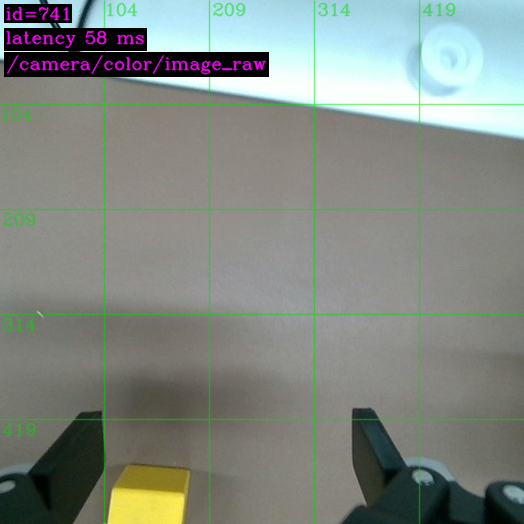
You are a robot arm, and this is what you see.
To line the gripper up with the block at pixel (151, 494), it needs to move 5.9cm to the left.
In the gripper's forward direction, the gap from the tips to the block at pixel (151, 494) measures 10.8cm.
